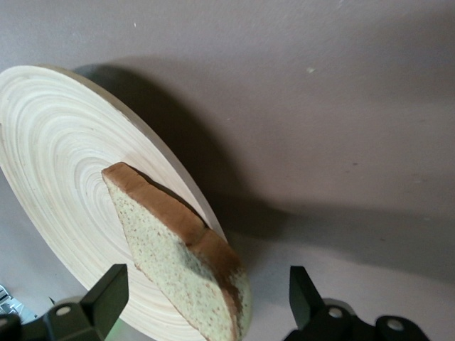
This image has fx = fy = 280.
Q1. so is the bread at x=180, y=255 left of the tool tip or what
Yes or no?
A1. Yes

